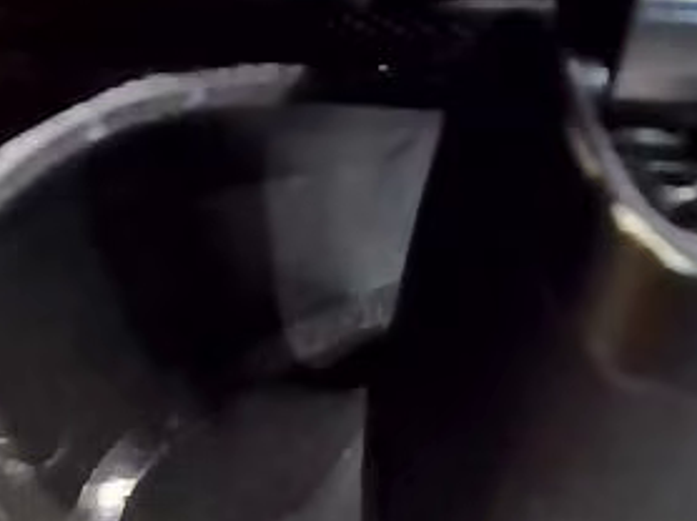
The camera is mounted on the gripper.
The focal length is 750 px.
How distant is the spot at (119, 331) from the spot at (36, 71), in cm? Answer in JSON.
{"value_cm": 3.7}
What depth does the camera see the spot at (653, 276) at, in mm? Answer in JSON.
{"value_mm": 49}
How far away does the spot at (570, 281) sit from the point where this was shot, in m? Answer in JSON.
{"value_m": 0.053}
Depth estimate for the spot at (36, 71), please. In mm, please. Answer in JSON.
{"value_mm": 69}
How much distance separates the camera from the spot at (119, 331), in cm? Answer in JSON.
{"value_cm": 9.4}
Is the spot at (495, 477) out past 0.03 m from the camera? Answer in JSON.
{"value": true}
